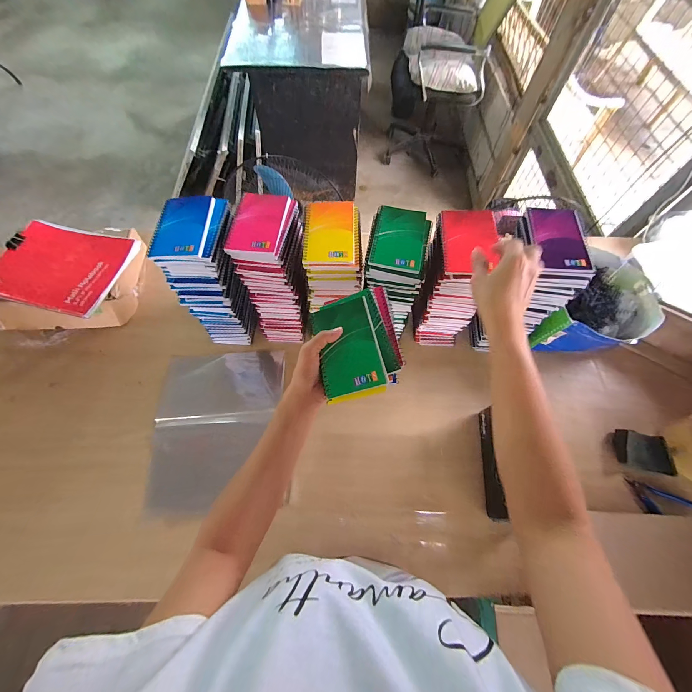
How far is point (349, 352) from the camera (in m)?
0.402
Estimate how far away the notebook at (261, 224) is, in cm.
48.9
